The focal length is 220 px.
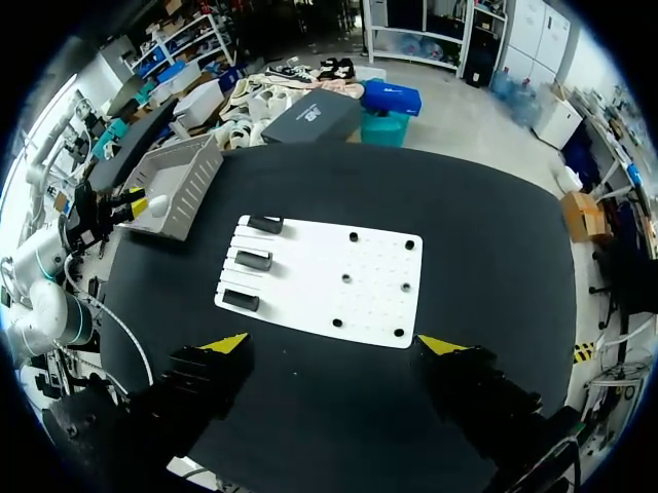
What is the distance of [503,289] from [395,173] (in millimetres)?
267

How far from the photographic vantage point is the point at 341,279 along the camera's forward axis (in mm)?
292

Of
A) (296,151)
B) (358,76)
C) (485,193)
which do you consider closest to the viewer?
(485,193)

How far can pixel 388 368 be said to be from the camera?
0.25m

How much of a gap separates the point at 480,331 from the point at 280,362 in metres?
0.29

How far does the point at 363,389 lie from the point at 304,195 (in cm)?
31.3

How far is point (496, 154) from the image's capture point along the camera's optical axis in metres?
1.24

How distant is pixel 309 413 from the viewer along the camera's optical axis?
24.4cm

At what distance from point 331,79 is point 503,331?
122.3 cm

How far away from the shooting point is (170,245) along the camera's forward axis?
37.0 cm

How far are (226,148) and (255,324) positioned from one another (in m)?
0.81

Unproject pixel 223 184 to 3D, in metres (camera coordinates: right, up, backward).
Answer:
(-0.233, 0.156, -0.399)

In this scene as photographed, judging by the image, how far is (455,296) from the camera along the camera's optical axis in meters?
0.27

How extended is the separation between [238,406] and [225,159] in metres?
0.51

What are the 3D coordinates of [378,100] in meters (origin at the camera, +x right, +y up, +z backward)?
(0.255, 0.890, -0.966)

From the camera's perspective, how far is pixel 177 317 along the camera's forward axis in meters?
0.31

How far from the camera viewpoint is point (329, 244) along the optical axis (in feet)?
1.02

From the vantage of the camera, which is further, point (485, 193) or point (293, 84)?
point (293, 84)

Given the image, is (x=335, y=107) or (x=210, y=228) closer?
(x=210, y=228)

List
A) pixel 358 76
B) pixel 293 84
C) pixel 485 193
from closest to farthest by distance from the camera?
1. pixel 485 193
2. pixel 293 84
3. pixel 358 76

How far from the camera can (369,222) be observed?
1.060ft

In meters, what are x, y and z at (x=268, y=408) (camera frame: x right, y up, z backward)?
(-0.095, -0.221, -0.252)

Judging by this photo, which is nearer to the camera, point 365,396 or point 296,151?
point 365,396
